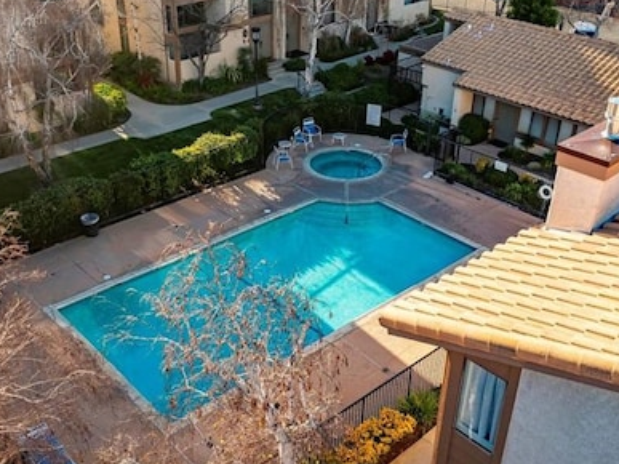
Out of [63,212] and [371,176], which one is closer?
[63,212]

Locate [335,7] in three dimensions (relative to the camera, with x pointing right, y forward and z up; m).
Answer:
(1.45, 41.71, 12.93)

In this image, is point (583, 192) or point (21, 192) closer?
point (583, 192)

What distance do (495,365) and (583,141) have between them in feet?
12.5

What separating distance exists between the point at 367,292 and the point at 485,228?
17.9ft

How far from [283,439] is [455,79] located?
75.6 feet

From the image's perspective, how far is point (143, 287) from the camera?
22.0 meters

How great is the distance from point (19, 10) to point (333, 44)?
20.8 metres

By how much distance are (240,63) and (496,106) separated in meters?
14.2

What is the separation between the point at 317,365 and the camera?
1350cm

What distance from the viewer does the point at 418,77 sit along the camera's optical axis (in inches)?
1385

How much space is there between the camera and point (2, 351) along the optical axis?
11.7 metres

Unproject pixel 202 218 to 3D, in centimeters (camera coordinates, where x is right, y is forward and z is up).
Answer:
(-379, 2527, 48)

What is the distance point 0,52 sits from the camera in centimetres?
2392

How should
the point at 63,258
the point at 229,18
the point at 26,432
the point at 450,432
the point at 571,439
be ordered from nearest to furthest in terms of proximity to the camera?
the point at 571,439
the point at 450,432
the point at 26,432
the point at 63,258
the point at 229,18

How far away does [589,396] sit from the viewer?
26.9 ft

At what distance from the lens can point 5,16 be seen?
23496 mm

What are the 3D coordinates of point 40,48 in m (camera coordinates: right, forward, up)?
(-9.91, 26.22, 6.76)

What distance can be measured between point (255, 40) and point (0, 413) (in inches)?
940

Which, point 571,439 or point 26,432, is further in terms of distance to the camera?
point 26,432

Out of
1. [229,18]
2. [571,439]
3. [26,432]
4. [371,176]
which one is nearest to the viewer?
[571,439]

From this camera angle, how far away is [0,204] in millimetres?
25193

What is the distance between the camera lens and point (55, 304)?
20.7m
